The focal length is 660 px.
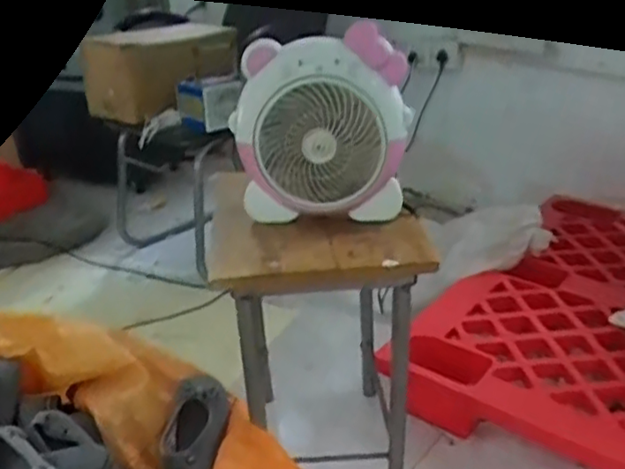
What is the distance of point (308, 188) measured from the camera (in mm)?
1039

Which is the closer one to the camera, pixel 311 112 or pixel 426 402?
pixel 311 112

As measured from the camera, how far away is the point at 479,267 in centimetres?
164.6

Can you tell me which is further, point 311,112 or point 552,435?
point 552,435

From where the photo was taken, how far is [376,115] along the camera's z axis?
3.242 feet

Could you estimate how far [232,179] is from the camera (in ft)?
3.529

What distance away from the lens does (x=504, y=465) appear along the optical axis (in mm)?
1246

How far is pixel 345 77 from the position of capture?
1018 mm

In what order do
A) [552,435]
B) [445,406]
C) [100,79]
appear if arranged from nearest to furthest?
[552,435], [445,406], [100,79]

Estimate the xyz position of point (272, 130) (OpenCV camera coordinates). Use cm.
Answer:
(-6.0, -15.6, 97.7)

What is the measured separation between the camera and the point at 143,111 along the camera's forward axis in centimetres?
189.4

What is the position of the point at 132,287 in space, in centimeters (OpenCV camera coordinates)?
(-52.4, 15.6, 191.2)

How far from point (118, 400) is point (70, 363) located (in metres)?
0.150

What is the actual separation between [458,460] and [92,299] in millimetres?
1155

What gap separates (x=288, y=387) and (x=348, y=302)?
0.267m

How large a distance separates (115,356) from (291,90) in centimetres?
59.7

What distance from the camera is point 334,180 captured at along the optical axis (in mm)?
1042

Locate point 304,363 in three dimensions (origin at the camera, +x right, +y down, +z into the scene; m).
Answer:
(-0.020, 0.310, 1.570)

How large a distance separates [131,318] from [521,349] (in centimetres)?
106.6

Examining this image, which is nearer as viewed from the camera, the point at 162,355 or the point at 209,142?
the point at 162,355

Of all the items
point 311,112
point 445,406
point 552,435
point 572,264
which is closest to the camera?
point 311,112

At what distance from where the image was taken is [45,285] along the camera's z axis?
6.450ft

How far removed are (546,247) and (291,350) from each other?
0.743m
